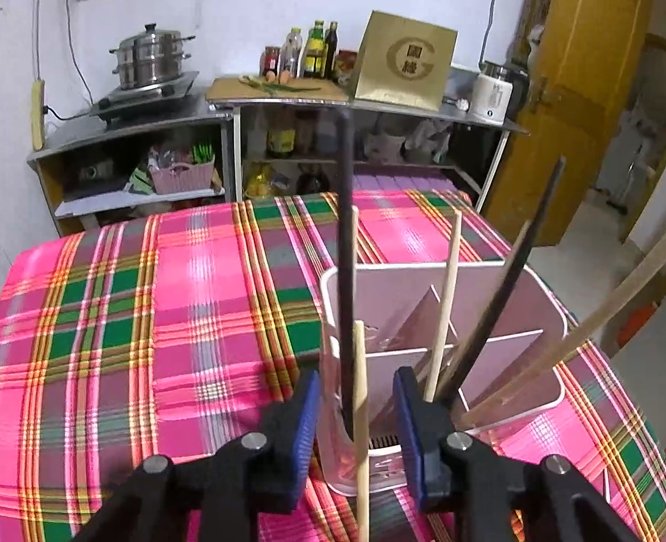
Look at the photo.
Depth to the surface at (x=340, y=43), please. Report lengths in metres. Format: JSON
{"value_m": 1.17}

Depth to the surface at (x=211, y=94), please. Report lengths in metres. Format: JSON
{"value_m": 0.86}

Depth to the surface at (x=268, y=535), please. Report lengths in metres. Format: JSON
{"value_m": 0.18}

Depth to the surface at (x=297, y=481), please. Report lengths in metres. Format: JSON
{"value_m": 0.07}

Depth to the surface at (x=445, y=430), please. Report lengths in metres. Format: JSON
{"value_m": 0.08}

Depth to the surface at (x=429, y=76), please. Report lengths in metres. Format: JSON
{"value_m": 0.93}

